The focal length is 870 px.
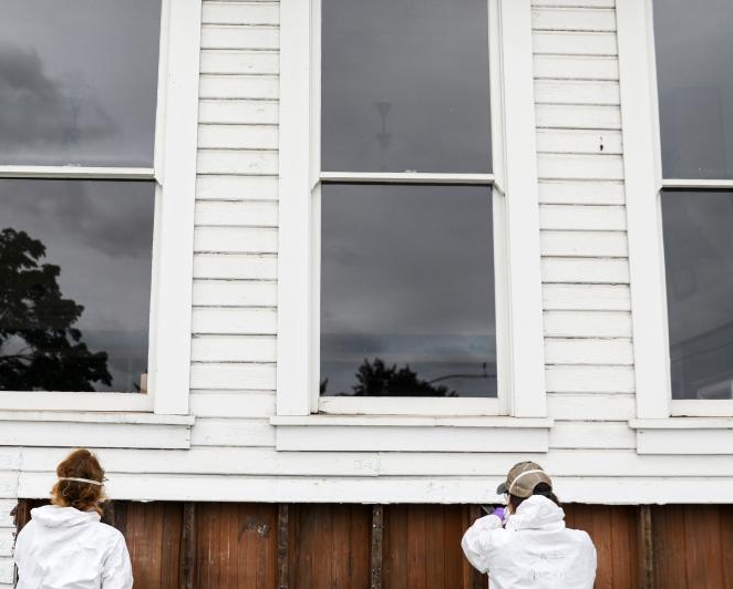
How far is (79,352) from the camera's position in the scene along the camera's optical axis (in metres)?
4.46

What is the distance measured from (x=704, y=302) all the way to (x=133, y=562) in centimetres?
312

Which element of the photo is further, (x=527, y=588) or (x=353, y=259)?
(x=353, y=259)

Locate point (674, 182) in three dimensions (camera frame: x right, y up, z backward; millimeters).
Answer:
(1605, 586, -4438)

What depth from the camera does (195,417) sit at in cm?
424

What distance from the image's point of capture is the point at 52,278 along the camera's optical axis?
178 inches

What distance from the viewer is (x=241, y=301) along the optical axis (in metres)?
4.35

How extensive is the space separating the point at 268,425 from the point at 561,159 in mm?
2002

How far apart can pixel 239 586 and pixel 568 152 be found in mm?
2708

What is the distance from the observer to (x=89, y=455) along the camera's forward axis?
3503mm

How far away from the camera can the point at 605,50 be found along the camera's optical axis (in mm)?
4504

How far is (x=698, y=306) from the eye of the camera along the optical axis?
436 centimetres

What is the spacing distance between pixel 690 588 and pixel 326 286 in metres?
2.32

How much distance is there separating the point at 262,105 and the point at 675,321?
7.85ft

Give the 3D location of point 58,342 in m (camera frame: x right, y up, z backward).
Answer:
(-1.55, -0.24, -4.47)

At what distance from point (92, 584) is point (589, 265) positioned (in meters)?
2.69

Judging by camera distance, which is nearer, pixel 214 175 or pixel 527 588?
pixel 527 588

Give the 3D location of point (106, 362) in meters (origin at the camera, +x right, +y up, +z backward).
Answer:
(-1.30, -0.34, -4.44)

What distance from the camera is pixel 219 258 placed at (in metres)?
4.39

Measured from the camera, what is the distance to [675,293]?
437 centimetres
